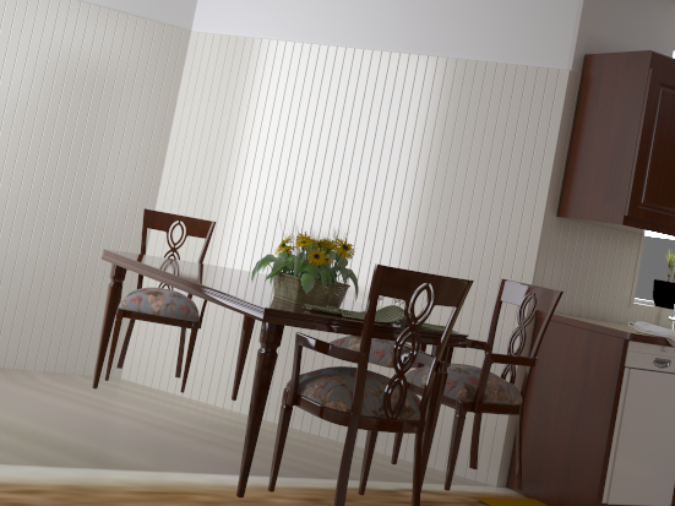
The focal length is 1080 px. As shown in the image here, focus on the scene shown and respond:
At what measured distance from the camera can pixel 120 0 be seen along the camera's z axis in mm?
5815

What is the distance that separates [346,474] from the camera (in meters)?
3.10

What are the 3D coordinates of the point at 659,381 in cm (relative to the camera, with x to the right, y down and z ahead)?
(138, 55, 463)

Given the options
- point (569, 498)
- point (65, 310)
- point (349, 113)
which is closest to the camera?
point (569, 498)

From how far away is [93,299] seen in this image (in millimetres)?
5935

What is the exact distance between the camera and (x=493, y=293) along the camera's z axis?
5081 millimetres

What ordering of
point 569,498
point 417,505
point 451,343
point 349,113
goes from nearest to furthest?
point 417,505 → point 451,343 → point 569,498 → point 349,113

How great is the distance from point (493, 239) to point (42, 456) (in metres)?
2.21

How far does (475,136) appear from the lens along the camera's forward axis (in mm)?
5169

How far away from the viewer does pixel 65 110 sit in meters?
5.74

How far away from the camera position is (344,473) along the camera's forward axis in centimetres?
310

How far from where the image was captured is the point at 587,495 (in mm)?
4586

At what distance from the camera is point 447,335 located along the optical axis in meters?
3.22

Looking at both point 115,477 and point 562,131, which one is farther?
point 562,131

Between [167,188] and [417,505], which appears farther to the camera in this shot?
[167,188]

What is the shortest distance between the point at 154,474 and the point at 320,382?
3.89 ft

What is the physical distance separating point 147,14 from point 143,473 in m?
2.77

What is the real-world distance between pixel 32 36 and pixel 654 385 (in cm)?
352

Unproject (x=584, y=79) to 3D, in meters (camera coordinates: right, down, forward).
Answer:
(1.16, -0.81, 4.98)

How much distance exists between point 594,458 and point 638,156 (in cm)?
130

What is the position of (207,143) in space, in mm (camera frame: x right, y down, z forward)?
(-705, -595, 5905)

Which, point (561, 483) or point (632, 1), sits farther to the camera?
point (632, 1)

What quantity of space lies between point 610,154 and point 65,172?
2839mm
